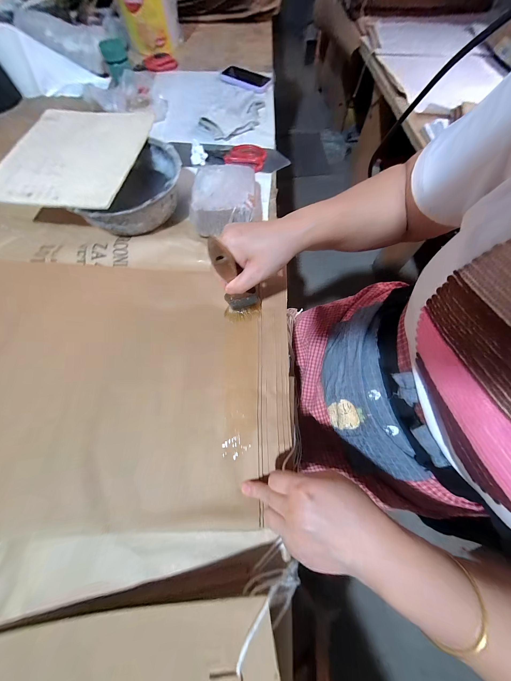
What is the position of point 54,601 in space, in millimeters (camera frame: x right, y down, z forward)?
(-211, 275, 226)

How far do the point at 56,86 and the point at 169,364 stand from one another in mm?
1065

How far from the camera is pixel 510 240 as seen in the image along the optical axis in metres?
0.14

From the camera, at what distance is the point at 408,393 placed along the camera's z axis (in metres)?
0.21

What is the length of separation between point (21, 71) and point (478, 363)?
127.9 centimetres

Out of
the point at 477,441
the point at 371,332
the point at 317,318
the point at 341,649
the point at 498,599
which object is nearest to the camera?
the point at 477,441

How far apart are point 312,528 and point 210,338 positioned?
0.25 m

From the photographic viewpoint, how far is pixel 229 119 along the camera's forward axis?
56.3cm

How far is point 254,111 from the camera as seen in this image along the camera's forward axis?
59.0 cm

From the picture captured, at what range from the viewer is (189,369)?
0.31 metres

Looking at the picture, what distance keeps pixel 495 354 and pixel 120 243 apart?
532 mm

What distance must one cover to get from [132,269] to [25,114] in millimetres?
808

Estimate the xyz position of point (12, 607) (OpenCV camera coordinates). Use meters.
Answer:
(-0.252, 0.278, 0.223)

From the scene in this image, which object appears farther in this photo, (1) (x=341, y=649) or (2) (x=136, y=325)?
(1) (x=341, y=649)

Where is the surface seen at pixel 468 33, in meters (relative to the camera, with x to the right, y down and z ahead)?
(1.042, -1.507, 1.053)

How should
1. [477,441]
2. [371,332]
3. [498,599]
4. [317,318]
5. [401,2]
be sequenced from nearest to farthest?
1. [477,441]
2. [498,599]
3. [371,332]
4. [317,318]
5. [401,2]

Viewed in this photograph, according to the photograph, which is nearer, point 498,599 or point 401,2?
point 498,599

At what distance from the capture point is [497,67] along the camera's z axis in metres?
0.89

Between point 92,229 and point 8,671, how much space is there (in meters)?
0.74

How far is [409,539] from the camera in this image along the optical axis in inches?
7.08

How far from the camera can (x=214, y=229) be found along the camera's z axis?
40.2 cm

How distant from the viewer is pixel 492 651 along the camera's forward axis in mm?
158
